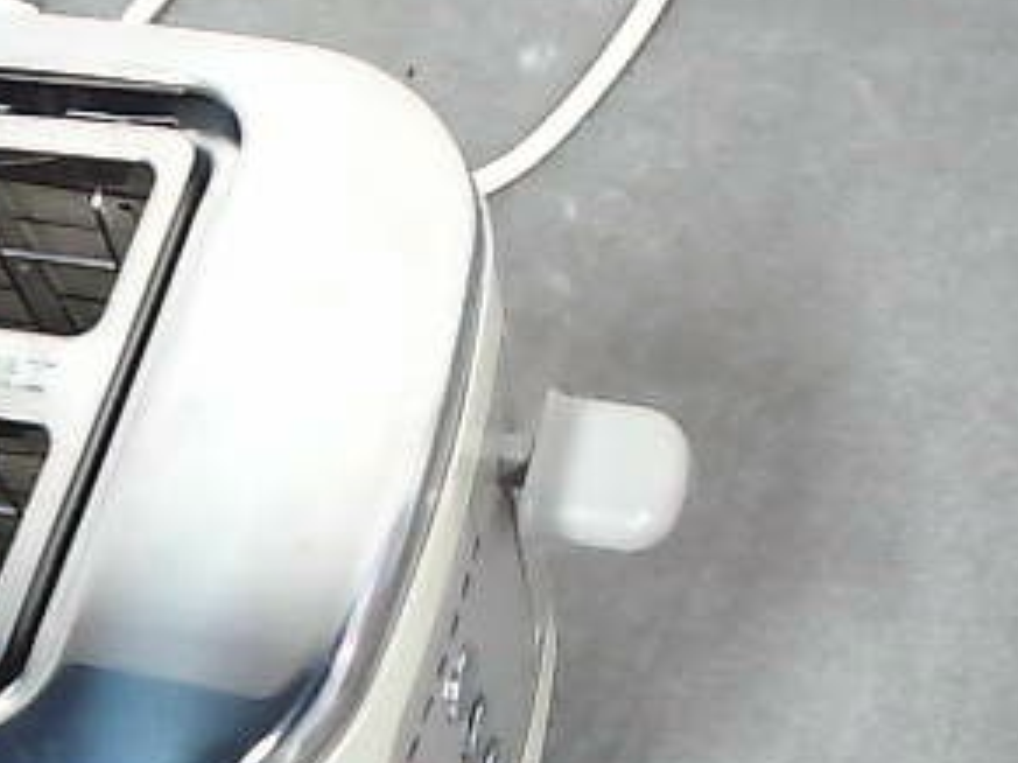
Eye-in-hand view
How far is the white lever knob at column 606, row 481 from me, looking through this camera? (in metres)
0.279 metres.
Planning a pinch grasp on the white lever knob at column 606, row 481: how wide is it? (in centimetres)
2.7 centimetres.
